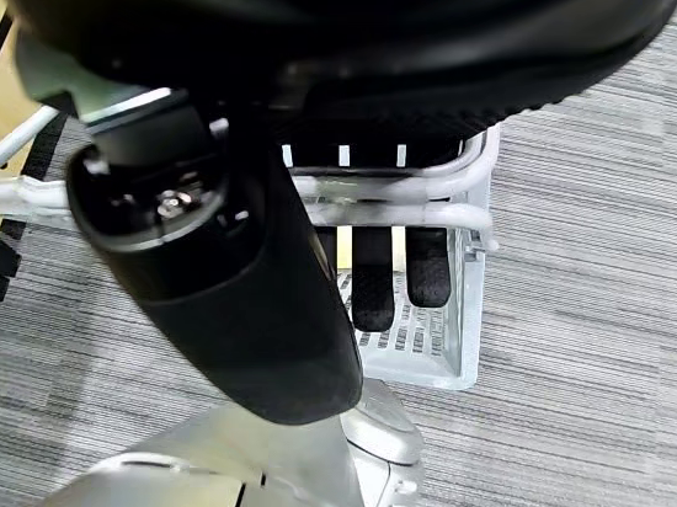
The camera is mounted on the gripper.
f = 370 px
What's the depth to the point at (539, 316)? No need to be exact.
0.62 meters.
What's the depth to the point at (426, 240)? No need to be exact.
0.13 meters.
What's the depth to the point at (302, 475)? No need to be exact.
0.15 meters.
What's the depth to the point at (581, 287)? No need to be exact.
0.63 meters.
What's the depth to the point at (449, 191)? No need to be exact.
0.10 meters.
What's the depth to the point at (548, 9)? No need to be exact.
0.04 meters.
